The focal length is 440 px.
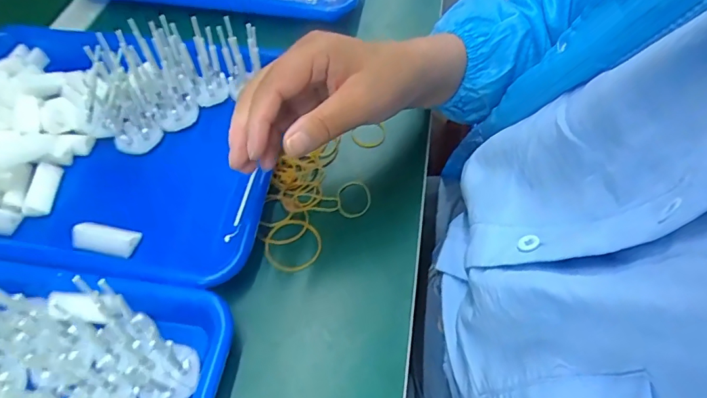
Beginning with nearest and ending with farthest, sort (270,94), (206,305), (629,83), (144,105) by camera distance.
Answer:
(629,83), (270,94), (206,305), (144,105)

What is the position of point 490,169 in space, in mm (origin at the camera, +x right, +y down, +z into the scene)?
(98, -21, 313)

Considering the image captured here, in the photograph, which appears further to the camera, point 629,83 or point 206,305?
point 206,305

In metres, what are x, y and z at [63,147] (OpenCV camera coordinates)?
(-0.255, -0.045, 0.385)

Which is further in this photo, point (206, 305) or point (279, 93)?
point (206, 305)

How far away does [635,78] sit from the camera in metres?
0.216

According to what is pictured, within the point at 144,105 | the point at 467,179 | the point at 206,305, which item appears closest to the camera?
the point at 206,305

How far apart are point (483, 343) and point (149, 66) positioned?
372 millimetres

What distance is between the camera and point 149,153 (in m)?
0.408

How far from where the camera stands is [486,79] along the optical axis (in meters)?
0.351

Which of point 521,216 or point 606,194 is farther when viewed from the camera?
point 521,216

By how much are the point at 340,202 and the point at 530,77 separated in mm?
171

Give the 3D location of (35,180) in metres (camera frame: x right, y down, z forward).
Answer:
(-0.264, -0.015, 0.362)

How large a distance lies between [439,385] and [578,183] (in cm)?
21.0

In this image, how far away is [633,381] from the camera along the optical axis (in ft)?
0.583

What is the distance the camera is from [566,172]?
254mm

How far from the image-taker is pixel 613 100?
0.223 meters

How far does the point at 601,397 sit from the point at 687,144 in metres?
0.119

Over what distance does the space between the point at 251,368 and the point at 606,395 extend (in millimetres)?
210

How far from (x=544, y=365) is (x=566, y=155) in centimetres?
11.7

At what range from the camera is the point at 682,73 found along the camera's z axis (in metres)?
0.202

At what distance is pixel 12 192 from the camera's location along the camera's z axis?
1.155 ft

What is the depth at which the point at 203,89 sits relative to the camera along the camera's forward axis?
1.370 feet
